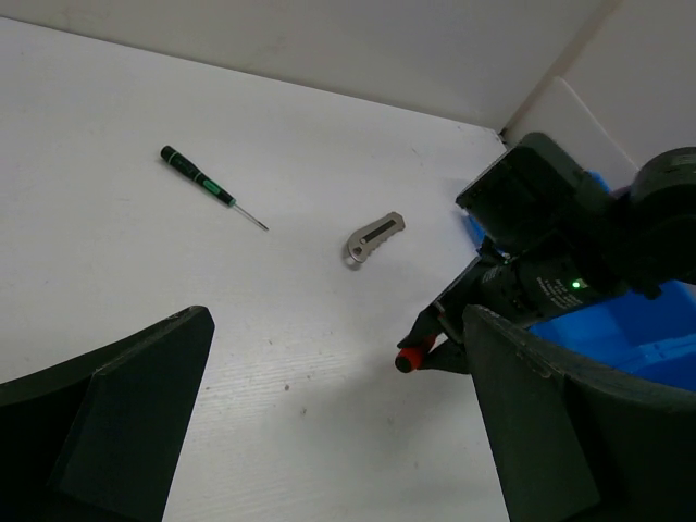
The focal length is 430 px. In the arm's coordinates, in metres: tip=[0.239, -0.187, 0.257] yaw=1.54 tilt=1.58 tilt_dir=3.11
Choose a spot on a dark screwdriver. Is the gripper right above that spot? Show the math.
Dark screwdriver: pixel (170, 154)
Spot straight below the gripper: (211, 477)
Gap right in the image: about -0.113 m
Gap up in the image: about 0.314 m
Image right, in the arm's axes = (cos(yaw), sin(yaw)) = (cos(1.54), sin(1.54)) = (0.031, 1.000)
Image up, in the arm's axes = (-sin(yaw), cos(yaw)) = (-1.000, 0.031)
Move = gap right * image right + gap up * image up = -0.113 * (0.031, 1.000) + 0.314 * (-1.000, 0.031) = (-0.318, -0.103) m
Goal = tip + move = (0.239, -0.187) + (-0.318, -0.103) = (-0.079, -0.290) m
Length of the move = sqrt((-0.318)^2 + (-0.103)^2) = 0.334 m
Lined up (within 0.02 m)? 0.334 >= 0.02, so no
